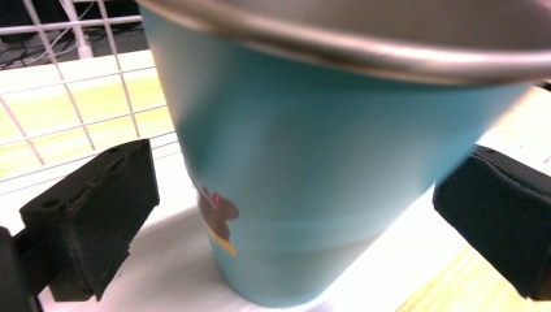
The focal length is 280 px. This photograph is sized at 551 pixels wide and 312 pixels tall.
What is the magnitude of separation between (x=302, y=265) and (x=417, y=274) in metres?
0.085

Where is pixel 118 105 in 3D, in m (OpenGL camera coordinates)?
(-0.129, 0.041, -0.230)

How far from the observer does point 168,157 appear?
0.550ft

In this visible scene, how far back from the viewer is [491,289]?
14.3 centimetres

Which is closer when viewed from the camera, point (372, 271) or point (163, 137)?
point (372, 271)

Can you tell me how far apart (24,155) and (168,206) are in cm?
10.7

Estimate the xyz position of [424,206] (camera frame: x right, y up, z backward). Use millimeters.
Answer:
(85, -29, -161)

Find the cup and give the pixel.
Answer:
[312, 161]

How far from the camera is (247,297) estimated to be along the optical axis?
11.0 cm

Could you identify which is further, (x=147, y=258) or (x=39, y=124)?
(x=39, y=124)

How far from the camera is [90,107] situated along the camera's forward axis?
223 millimetres

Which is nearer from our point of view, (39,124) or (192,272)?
(192,272)

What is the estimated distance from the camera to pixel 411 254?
13.9 cm

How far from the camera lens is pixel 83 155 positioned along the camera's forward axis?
174 millimetres

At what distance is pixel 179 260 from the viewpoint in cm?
12.3

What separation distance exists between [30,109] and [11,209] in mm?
105

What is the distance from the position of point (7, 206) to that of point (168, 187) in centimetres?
7.8

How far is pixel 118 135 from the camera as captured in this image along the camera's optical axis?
0.198 m
